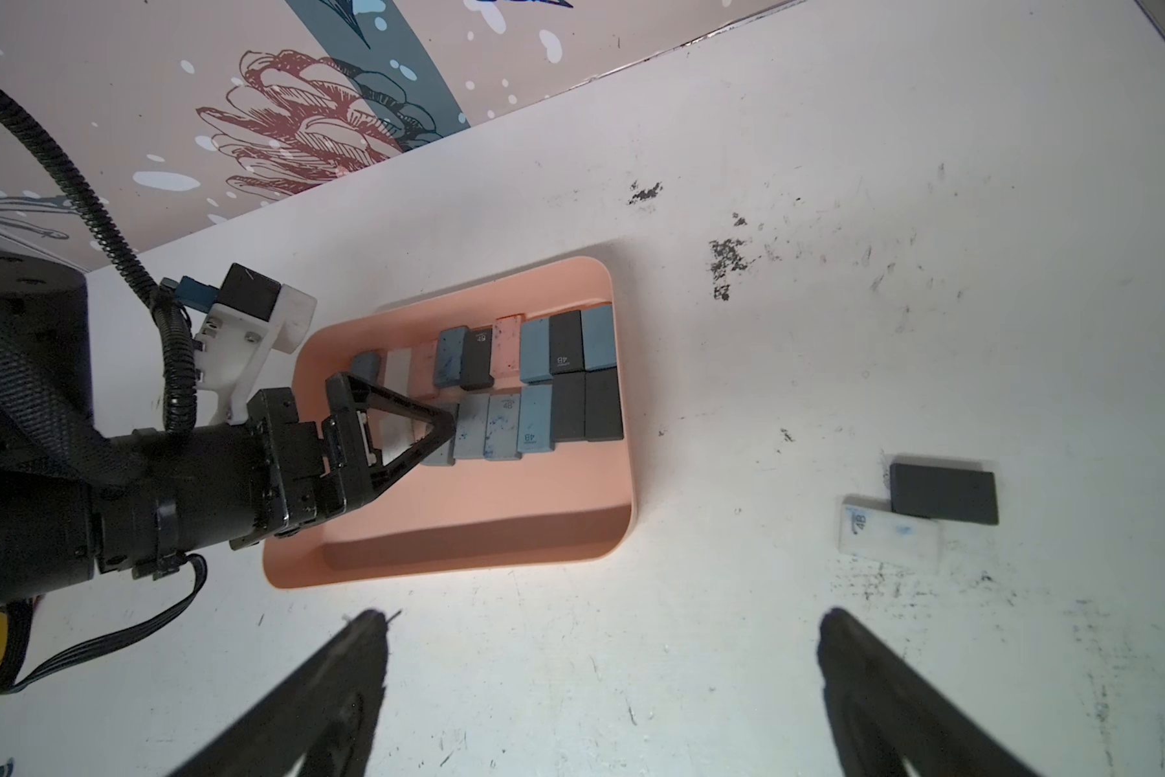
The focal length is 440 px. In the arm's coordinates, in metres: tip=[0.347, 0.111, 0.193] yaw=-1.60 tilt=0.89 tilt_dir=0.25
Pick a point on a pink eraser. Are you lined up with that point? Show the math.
Pink eraser: at (505, 349)
Spot straight below the gripper: (703, 597)
Error right in the image: about -0.135 m
Error up in the image: about 0.159 m
Image right, in the arm's axes = (cos(yaw), sin(yaw)) = (cos(-1.60), sin(-1.60)) = (-0.029, -1.000)
Image up, in the arm's axes = (-sin(yaw), cos(yaw)) = (1.000, -0.029)
Move = error right * image right + error up * image up = -0.135 * (-0.029, -1.000) + 0.159 * (1.000, -0.029) = (0.163, 0.130) m
Goal = tip + move = (0.347, 0.111) + (0.163, 0.130) = (0.510, 0.241) m
Distance to move = sqrt(0.163^2 + 0.130^2) = 0.208 m
Lined up (within 0.02 m)? 0.208 >= 0.02, so no
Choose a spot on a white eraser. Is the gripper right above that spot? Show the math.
White eraser: at (880, 535)
Spot straight below the gripper: (703, 597)
Error right in the image: about 0.095 m
Error up in the image: about 0.030 m
Image right, in the arm's axes = (cos(yaw), sin(yaw)) = (cos(-1.60), sin(-1.60)) = (-0.029, -1.000)
Image up, in the arm's axes = (-sin(yaw), cos(yaw)) = (1.000, -0.029)
Move = error right * image right + error up * image up = 0.095 * (-0.029, -1.000) + 0.030 * (1.000, -0.029) = (0.027, -0.096) m
Goal = tip + move = (0.347, 0.111) + (0.027, -0.096) = (0.374, 0.015) m
Distance to move = sqrt(0.027^2 + (-0.096)^2) = 0.100 m
Lined up (within 0.02 m)? 0.100 >= 0.02, so no
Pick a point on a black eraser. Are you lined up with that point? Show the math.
Black eraser: at (932, 492)
Spot straight below the gripper: (703, 597)
Error right in the image: about 0.124 m
Error up in the image: about 0.050 m
Image right, in the arm's axes = (cos(yaw), sin(yaw)) = (cos(-1.60), sin(-1.60)) = (-0.029, -1.000)
Image up, in the arm's axes = (-sin(yaw), cos(yaw)) = (1.000, -0.029)
Move = error right * image right + error up * image up = 0.124 * (-0.029, -1.000) + 0.050 * (1.000, -0.029) = (0.046, -0.125) m
Goal = tip + move = (0.347, 0.111) + (0.046, -0.125) = (0.393, -0.014) m
Distance to move = sqrt(0.046^2 + (-0.125)^2) = 0.133 m
Lined up (within 0.02 m)? 0.133 >= 0.02, so no
